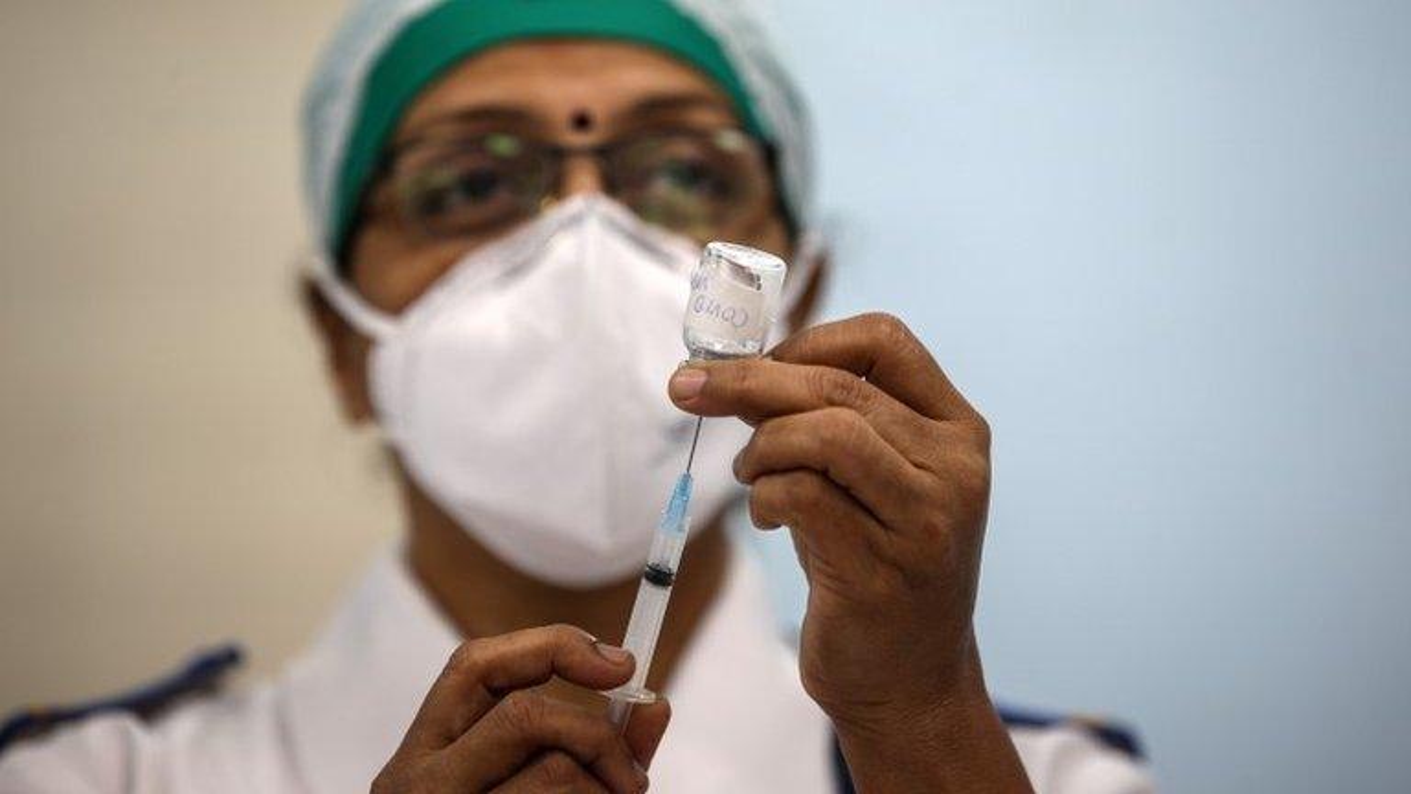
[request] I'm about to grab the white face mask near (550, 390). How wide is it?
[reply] I'd put it at 5.5 inches.
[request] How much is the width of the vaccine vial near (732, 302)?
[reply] Around 0.9 inches, I'd say.
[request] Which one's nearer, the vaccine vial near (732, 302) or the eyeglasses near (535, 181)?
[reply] The vaccine vial is the nearer one.
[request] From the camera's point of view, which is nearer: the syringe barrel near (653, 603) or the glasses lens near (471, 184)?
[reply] It's the syringe barrel.
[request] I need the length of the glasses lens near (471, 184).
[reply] About 2.2 inches, I think.
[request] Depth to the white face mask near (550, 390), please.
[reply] Estimated at 25.7 inches.
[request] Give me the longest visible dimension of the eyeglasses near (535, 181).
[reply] 5.3 inches, roughly.
